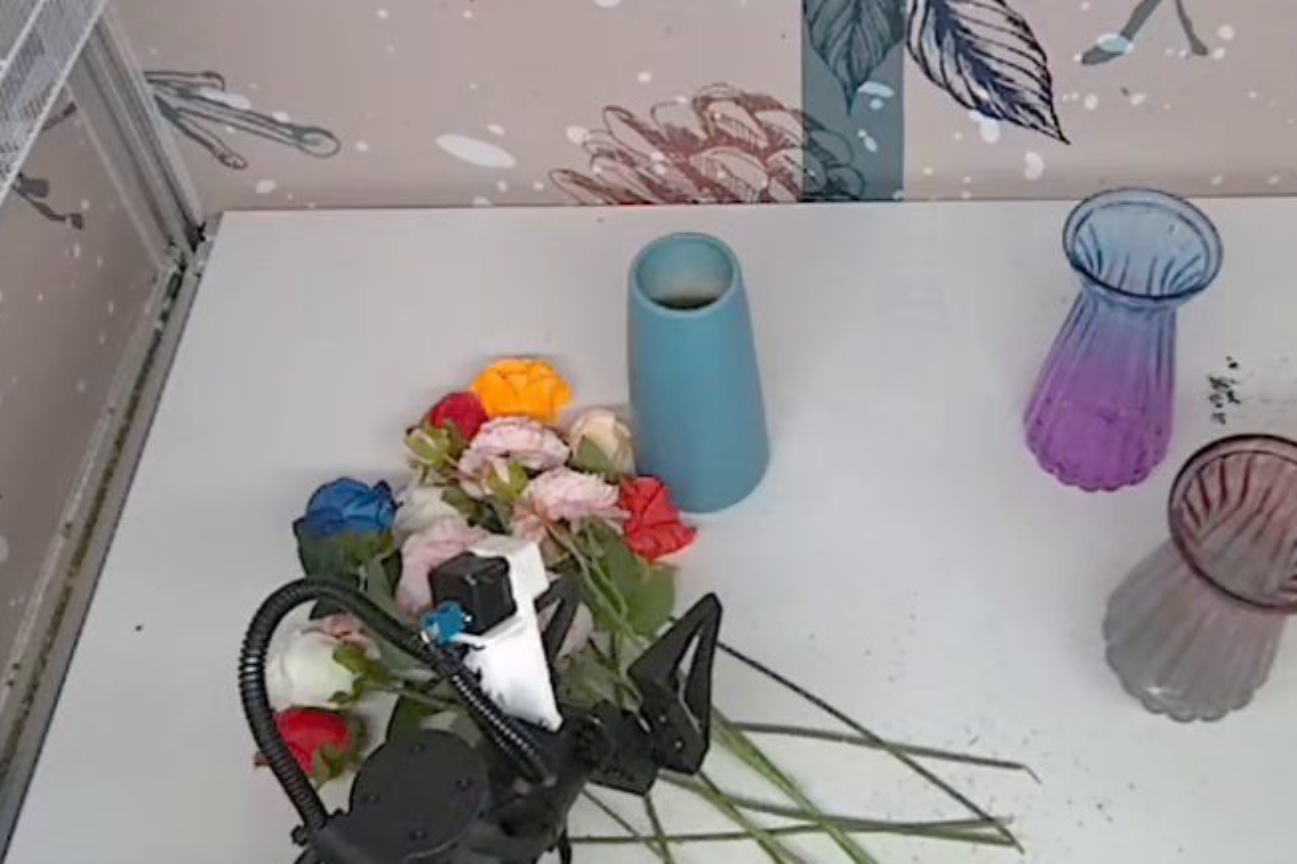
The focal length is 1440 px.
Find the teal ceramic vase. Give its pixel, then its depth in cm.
(704, 394), 93.3 cm
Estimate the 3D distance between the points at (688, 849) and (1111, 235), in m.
0.475
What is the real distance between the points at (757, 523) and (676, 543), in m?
0.076
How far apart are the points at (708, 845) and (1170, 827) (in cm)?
28.7
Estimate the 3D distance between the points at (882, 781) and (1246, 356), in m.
0.463
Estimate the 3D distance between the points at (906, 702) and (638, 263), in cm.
33.9
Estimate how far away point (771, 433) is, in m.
1.085
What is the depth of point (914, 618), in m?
1.001
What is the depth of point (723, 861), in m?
0.886
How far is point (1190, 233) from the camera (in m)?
0.946
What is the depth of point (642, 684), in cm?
69.6
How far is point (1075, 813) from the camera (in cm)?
90.5
